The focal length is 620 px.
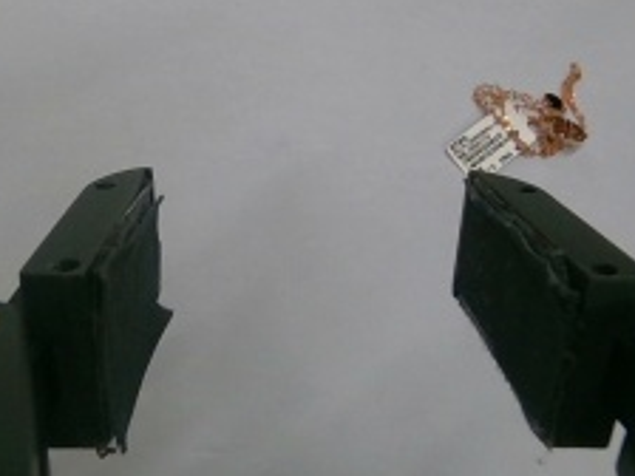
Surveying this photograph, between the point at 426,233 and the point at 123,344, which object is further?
the point at 426,233

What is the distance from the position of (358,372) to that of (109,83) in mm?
104

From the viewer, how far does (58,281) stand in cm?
7.4

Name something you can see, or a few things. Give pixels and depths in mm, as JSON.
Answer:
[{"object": "white tag", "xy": [489, 143], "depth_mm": 196}]

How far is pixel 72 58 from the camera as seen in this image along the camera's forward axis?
168 mm

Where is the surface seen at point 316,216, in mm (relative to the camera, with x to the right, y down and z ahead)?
(-1, -6, 169)

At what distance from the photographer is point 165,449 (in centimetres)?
13.4

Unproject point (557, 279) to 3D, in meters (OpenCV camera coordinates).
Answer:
(0.031, 0.005, 0.084)

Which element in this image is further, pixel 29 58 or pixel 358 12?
pixel 358 12

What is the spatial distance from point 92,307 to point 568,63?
0.201m

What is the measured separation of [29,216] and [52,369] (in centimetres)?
8.1

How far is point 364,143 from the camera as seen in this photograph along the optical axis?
0.184 metres

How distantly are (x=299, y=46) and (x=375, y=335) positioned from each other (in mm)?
94

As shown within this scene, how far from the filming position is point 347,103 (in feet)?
0.618

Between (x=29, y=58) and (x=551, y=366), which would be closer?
(x=551, y=366)

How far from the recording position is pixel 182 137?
16.8cm

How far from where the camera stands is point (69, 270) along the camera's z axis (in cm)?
7.7

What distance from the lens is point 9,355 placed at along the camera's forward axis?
0.067 m
